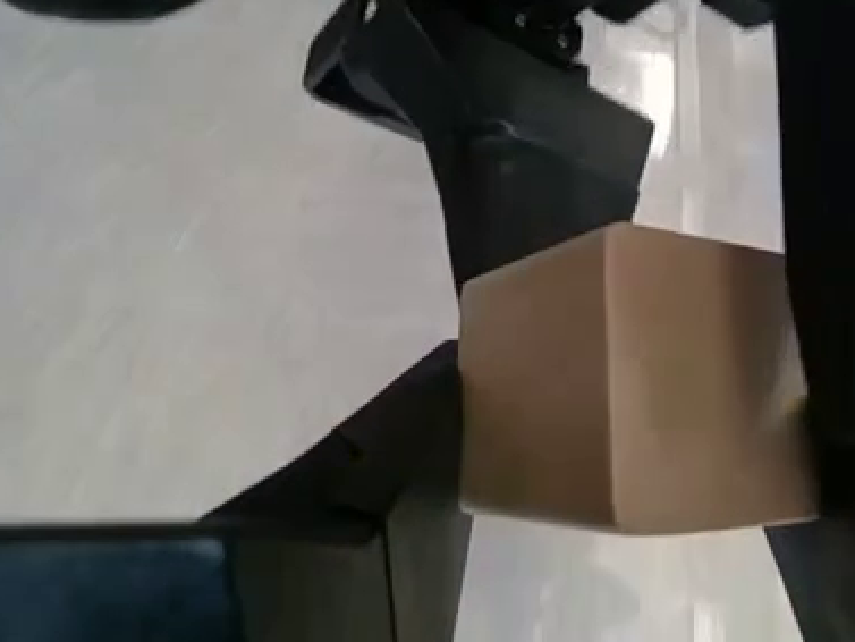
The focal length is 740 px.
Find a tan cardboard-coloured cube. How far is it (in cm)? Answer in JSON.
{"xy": [633, 377], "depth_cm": 7.0}
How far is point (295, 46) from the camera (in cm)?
42.4
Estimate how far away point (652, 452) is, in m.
0.069
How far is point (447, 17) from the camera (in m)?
0.128
